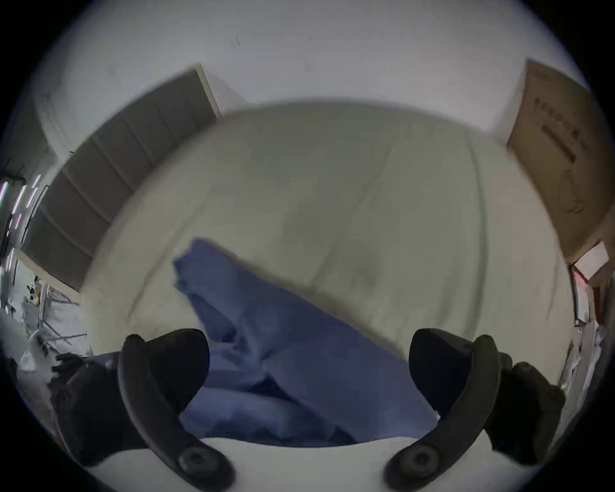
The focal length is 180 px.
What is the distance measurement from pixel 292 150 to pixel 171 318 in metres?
0.363

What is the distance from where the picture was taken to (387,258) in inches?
7.89

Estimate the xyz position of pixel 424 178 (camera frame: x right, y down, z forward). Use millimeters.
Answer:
(198, -116, 254)

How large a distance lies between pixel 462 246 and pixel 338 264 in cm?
17.8

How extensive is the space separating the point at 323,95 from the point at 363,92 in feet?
0.531

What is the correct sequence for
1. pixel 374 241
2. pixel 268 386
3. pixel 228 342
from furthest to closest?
pixel 374 241
pixel 228 342
pixel 268 386

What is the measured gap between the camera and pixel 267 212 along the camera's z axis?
0.259 meters

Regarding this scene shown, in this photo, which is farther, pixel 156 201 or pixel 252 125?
pixel 252 125

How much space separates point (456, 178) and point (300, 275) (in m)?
0.330

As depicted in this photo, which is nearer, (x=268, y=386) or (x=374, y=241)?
(x=268, y=386)

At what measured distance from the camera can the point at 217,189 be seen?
30.8 centimetres

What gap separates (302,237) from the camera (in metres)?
0.230

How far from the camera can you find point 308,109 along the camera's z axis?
44.7 cm

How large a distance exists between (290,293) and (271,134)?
1.261 ft

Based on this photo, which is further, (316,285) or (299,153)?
(299,153)

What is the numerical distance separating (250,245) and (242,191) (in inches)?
4.51

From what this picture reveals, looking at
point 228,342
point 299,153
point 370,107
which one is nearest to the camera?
point 228,342

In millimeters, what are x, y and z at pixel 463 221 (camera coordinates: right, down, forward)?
(235, -37, 206)

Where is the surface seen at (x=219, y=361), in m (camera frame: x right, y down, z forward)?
(-0.097, 0.128, 0.161)

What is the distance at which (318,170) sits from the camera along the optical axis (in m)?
0.289

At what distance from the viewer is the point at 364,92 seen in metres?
0.510

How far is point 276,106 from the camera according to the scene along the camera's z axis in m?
0.503

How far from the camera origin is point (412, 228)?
0.701ft
